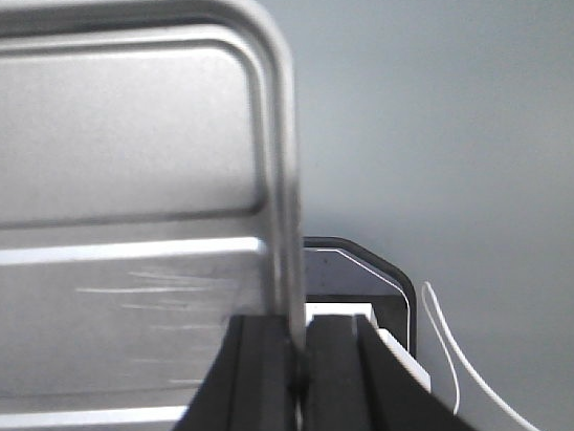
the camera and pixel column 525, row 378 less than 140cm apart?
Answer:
Yes
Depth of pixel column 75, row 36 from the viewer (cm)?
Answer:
12.2cm
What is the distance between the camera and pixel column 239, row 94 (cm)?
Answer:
12.2cm
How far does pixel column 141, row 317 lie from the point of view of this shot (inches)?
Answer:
5.1in
